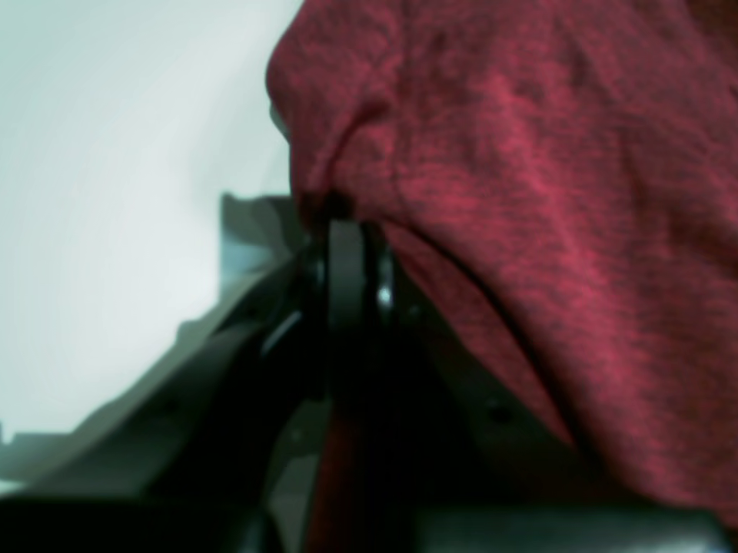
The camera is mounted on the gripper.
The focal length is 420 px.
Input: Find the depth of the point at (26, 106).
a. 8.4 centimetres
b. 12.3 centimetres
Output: b
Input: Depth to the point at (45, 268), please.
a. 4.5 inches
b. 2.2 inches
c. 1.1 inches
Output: a
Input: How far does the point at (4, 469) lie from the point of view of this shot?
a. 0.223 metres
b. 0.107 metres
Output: b
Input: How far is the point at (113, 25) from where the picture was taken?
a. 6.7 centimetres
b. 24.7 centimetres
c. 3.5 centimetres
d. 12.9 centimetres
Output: d
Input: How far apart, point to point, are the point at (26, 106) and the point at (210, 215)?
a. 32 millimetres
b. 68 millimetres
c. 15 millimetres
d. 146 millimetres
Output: b
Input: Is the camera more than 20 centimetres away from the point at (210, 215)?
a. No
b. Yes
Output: a
